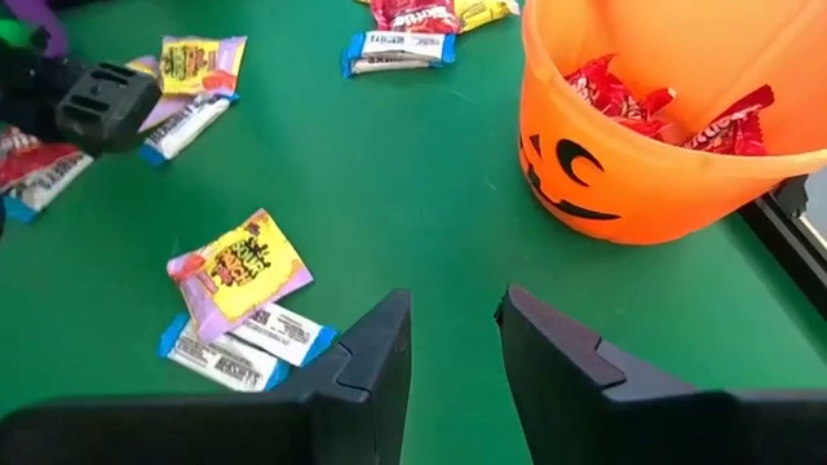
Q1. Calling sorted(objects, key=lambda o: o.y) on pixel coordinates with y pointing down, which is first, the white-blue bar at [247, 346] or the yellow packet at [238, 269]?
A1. The yellow packet

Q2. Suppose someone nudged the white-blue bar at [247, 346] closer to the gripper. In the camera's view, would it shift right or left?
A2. Right

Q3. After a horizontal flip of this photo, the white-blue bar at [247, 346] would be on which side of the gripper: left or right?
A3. Right

